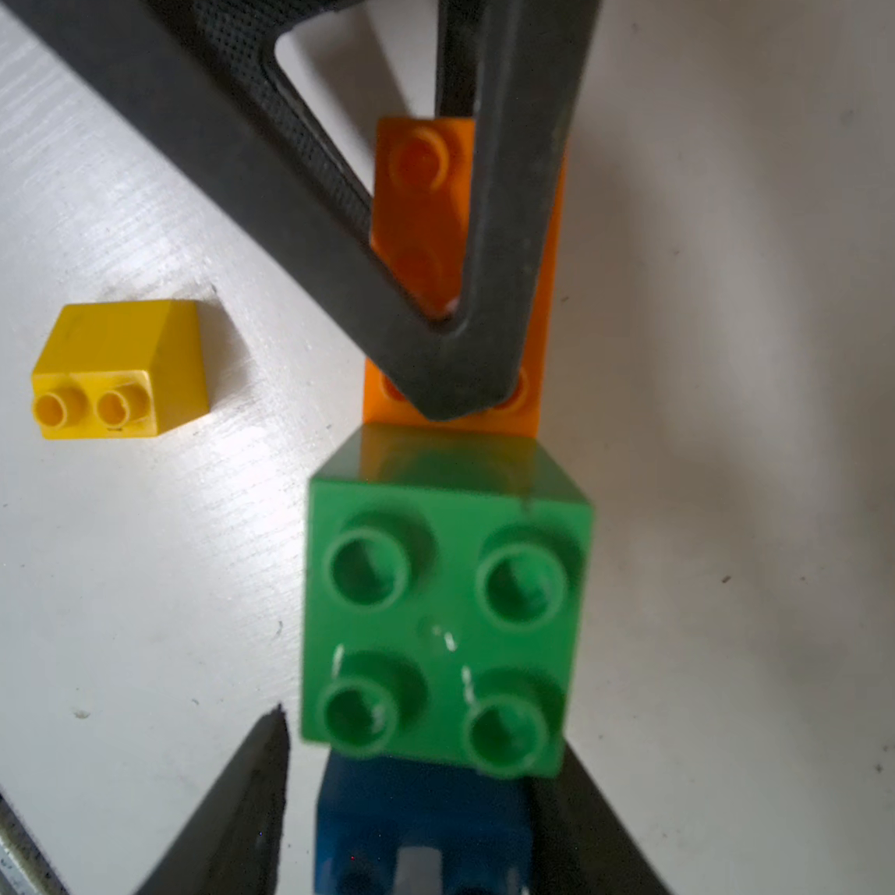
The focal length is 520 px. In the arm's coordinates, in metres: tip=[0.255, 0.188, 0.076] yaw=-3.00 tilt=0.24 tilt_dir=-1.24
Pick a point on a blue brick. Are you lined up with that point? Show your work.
Blue brick: pixel (418, 839)
Going straight down, the gripper lands at: (390, 748)
Offset right in the picture ≈ 0.004 m
Offset up in the picture ≈ 0.007 m (measured parallel to the ground, though from here the point appears below the landing spot)
Picture right, in the arm's axes = (cos(yaw), sin(yaw)) = (cos(-3.00), sin(-3.00)) = (-0.990, -0.141)
Picture up, in the arm's axes = (-sin(yaw), cos(yaw)) = (0.141, -0.990)
Move = offset right × picture right + offset up × picture up = 0.004 × (-0.990, -0.141) + 0.007 × (0.141, -0.990) = (-0.003, -0.007) m
Goal = tip + move = (0.255, 0.188) + (-0.003, -0.007) = (0.252, 0.181) m
Distance to move = √((-0.003)² + (-0.007)²) = 0.008 m
Lined up (within 0.02 m)? 0.008 < 0.02, so yes
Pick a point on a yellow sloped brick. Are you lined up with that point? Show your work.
Yellow sloped brick: pixel (117, 369)
Going straight down, the gripper lands at: (390, 748)
Offset right in the picture ≈ -0.069 m
Offset up in the picture ≈ 0.059 m
Picture right, in the arm's axes = (cos(yaw), sin(yaw)) = (cos(-3.00), sin(-3.00)) = (-0.990, -0.141)
Picture up, in the arm's axes = (-sin(yaw), cos(yaw)) = (0.141, -0.990)
Move = offset right × picture right + offset up × picture up = -0.069 × (-0.990, -0.141) + 0.059 × (0.141, -0.990) = (0.077, -0.049) m
Goal = tip + move = (0.255, 0.188) + (0.077, -0.049) = (0.332, 0.139) m
Distance to move = √(0.077² + (-0.049)²) = 0.091 m
Lined up (within 0.02 m)? 0.091 ≥ 0.02, so no
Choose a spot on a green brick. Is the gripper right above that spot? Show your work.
Green brick: pixel (441, 620)
Going straight down, the gripper lands at: (390, 748)
Offset right in the picture ≈ 0.007 m
Offset up in the picture ≈ 0.036 m
Picture right, in the arm's axes = (cos(yaw), sin(yaw)) = (cos(-3.00), sin(-3.00)) = (-0.990, -0.141)
Picture up, in the arm's axes = (-sin(yaw), cos(yaw)) = (0.141, -0.990)
Move = offset right × picture right + offset up × picture up = 0.007 × (-0.990, -0.141) + 0.036 × (0.141, -0.990) = (-0.002, -0.037) m
Goal = tip + move = (0.255, 0.188) + (-0.002, -0.037) = (0.253, 0.151) m
Distance to move = √((-0.002)² + (-0.037)²) = 0.037 m
Lined up (within 0.02 m)? 0.037 ≥ 0.02, so no
